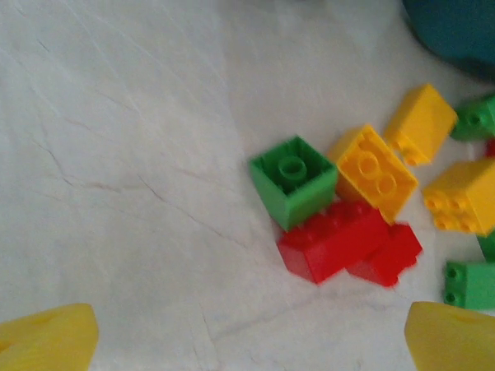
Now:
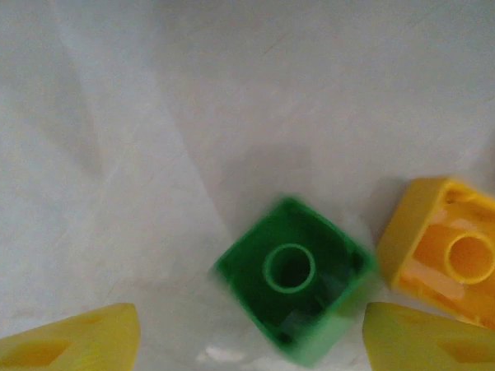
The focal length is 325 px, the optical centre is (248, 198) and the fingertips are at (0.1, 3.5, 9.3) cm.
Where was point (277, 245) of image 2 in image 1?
[286, 156]
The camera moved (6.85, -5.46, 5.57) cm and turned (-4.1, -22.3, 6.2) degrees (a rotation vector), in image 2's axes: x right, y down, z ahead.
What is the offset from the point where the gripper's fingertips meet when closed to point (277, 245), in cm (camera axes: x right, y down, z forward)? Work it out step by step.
In image 1: (286, 156)
Lens distortion: small
Without the rotation = (286, 156) rotated by (4.1, 22.3, -6.2) degrees = (422, 113)
Shift in x = 422 − 277 = 145 px
Pixels from centre = 422 − 248 = 174 px
Depth = (focal length × move right − pixels from centre × move ahead) ÷ shift = (325 × 6.85 − 174 × 5.57) ÷ 145 = (2226.25 − 969.18) ÷ 145 = 1257.07 ÷ 145 = 8.7 cm
Right of the camera = (x − centre x) × depth ÷ focal length = (277 − 248) × 8.7 ÷ 325 = 0.8 cm
Down from the camera = (y − centre y) × depth ÷ focal length = (245 − 198) × 8.7 ÷ 325 = 1.3 cm
From the fingertips = (right, down, depth) − fingertips = (0.8, 1.3, 8.7) − (0.1, 3.5, 9.3) = (0.7, -2.2, -0.6) cm
Between the fingers? no
